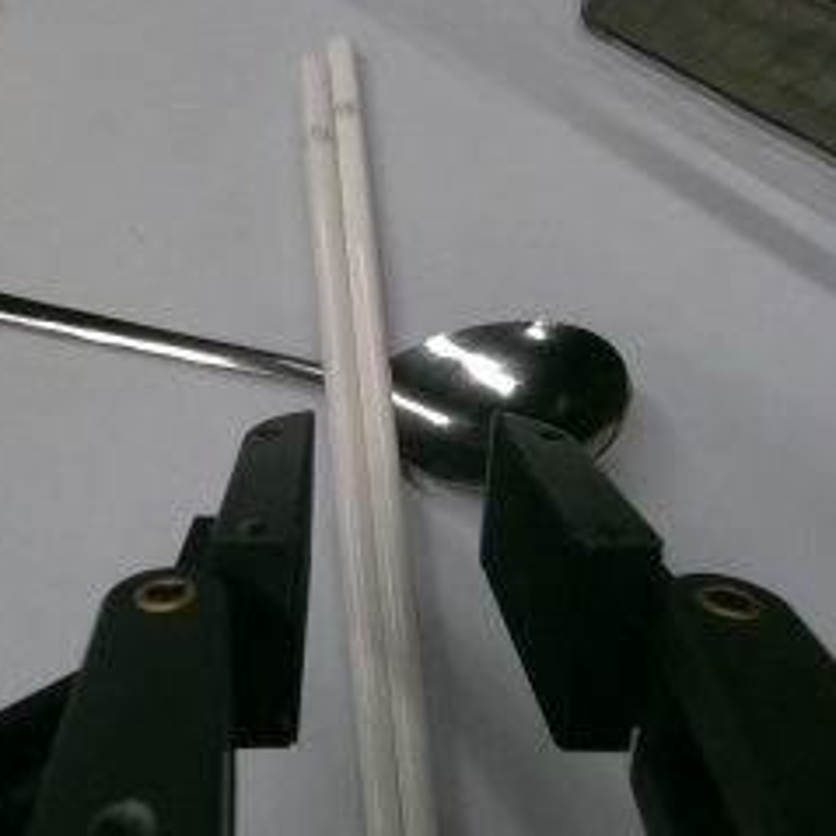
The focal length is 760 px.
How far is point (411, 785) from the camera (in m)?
0.115
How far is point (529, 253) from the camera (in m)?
0.168
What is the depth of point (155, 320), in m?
0.172
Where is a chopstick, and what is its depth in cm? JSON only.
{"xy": [344, 225], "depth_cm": 17.0}
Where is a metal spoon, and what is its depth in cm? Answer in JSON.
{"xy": [540, 372], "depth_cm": 13.4}
